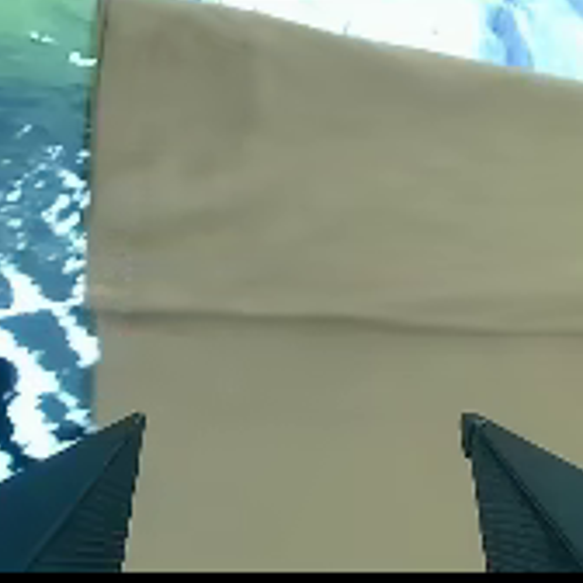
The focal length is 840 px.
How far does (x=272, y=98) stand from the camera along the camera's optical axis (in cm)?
37.9

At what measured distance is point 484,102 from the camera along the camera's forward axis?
0.417m

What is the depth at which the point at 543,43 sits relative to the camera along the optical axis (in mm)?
442

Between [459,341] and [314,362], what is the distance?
7.5cm

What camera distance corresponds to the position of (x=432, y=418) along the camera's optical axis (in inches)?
15.39

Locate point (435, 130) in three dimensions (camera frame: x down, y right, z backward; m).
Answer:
(-0.079, 0.070, -0.407)

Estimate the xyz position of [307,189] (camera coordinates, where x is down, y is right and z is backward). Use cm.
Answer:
(-4.6, 0.7, -37.9)

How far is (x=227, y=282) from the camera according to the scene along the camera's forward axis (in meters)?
0.361

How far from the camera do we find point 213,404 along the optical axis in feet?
1.174

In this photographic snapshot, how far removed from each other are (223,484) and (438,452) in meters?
0.104

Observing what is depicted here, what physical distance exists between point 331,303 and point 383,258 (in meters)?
0.034

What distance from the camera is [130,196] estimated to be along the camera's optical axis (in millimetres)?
351

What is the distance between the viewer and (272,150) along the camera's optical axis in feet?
1.234

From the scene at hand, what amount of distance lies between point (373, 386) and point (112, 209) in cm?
14.1

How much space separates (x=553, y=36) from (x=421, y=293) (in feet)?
0.545

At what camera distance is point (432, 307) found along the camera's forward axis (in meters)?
0.391

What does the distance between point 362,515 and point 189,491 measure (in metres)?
0.080

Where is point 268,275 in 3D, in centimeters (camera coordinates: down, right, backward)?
(-0.7, -1.0, -36.7)
